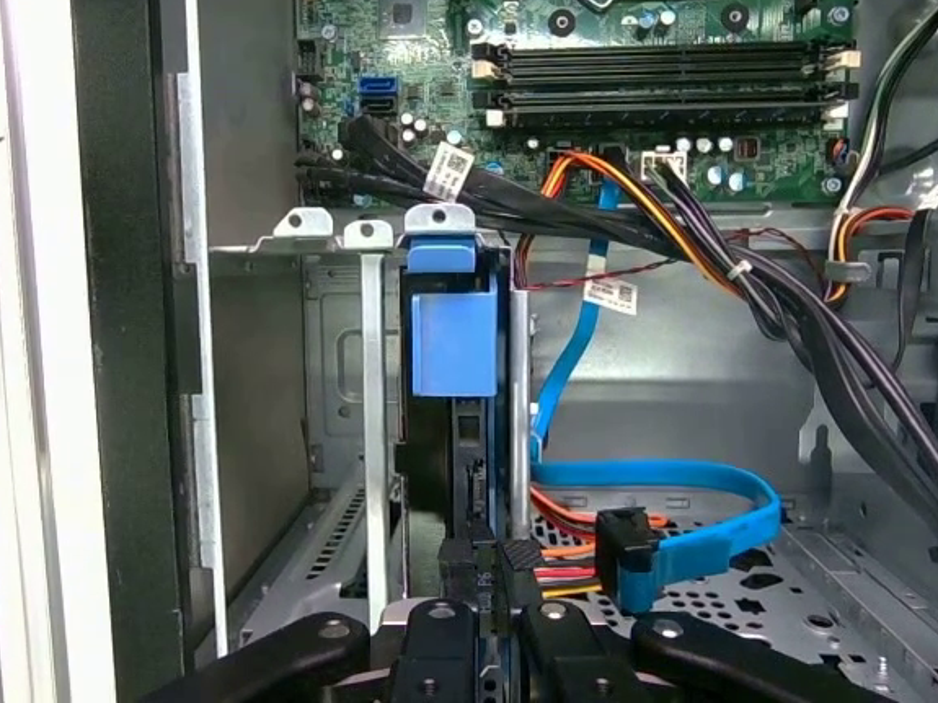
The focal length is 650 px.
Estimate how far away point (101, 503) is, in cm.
15.6
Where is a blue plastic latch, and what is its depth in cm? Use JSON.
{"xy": [454, 323], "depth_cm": 16.2}
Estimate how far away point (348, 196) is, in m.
0.298
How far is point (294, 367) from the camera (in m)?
0.302
